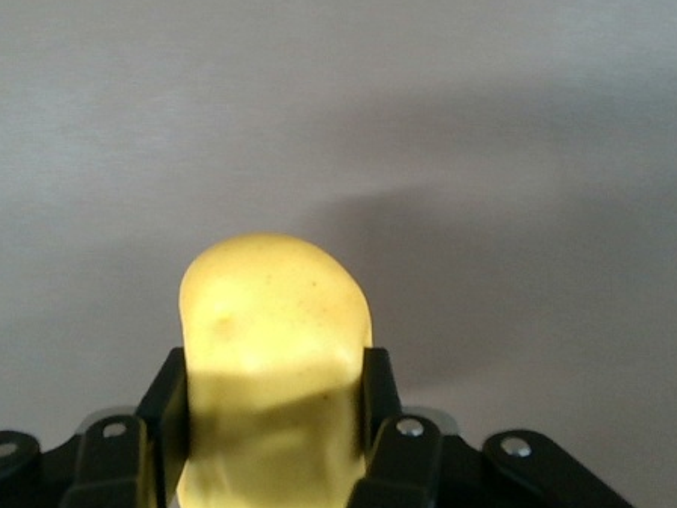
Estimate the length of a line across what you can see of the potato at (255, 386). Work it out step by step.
Physical span ≈ 4.2 cm
Opposite edges: (187, 386), (358, 387)
Span in pixels = sqrt((358 - 187)^2 + (387 - 386)^2) = 171 px
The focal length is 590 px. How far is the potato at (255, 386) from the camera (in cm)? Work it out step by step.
Depth = focal length * physical span / span in pixels = 590 * 4.2 / 171 = 14.5 cm
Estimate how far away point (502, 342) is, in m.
0.27
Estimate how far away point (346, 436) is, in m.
0.14
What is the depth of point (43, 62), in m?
0.26
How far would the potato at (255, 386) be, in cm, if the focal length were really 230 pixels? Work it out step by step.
Depth = focal length * physical span / span in pixels = 230 * 4.2 / 171 = 5.6 cm
